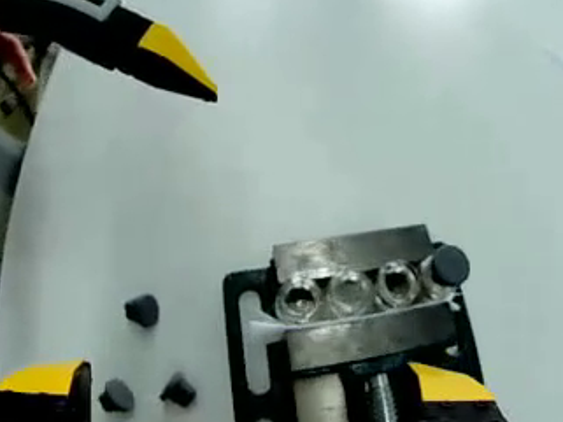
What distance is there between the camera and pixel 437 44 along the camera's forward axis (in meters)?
0.33

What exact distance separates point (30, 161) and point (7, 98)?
60.29 inches

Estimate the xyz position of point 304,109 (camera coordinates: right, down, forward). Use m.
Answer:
(0.019, -0.078, 0.280)

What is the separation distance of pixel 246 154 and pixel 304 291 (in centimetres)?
12.7

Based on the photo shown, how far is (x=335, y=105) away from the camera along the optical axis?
284 mm

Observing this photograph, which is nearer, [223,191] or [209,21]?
[223,191]

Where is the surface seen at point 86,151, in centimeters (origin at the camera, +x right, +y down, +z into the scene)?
(-15.2, -4.6, 26.0)

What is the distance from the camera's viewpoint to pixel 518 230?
23.1 centimetres

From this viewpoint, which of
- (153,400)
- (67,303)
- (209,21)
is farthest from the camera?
(209,21)

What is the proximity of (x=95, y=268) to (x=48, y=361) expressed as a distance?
0.07 meters

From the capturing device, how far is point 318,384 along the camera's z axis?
0.519 feet

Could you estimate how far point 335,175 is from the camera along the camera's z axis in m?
0.25

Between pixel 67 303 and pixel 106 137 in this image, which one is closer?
pixel 67 303

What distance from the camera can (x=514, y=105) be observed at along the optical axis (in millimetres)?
293

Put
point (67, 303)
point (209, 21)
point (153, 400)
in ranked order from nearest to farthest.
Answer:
point (153, 400) < point (67, 303) < point (209, 21)

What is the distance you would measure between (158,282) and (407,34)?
33.1 centimetres

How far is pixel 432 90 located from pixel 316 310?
234 mm

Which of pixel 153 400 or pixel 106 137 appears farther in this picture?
pixel 106 137

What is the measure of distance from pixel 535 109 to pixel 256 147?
0.904 ft

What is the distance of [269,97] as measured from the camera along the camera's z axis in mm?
287

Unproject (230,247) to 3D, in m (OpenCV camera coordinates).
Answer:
(-0.031, 0.023, 0.224)

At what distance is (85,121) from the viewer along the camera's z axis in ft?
0.91

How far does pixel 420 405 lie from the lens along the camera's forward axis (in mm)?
112
